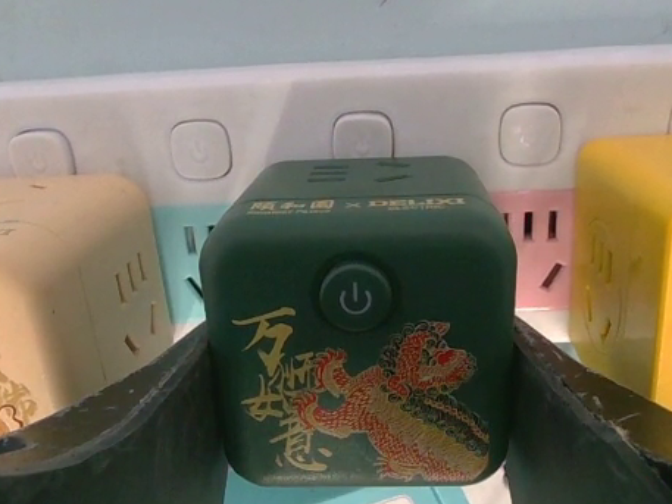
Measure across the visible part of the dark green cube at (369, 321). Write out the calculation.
True span ≈ 5.4 cm
Edges: (208, 321), (510, 321)
Apparent span = 510 - 208 = 302 px
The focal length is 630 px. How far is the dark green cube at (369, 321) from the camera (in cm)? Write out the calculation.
Depth = focal length · true span / apparent span = 630 · 5.4 / 302 = 11.3 cm
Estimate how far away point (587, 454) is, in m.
0.083
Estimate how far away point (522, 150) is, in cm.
15.9
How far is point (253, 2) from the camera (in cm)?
17.6
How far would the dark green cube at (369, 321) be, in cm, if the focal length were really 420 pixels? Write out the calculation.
Depth = focal length · true span / apparent span = 420 · 5.4 / 302 = 7.5 cm
